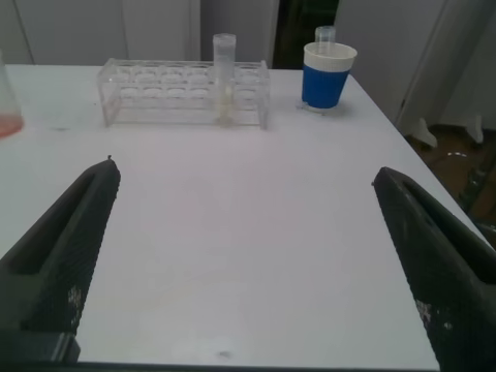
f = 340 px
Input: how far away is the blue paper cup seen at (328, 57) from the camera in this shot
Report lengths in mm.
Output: The depth is 478 millimetres.
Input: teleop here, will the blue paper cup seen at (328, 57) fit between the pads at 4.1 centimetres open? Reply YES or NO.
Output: NO.
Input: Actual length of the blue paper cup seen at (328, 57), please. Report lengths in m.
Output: Probably 0.099 metres.
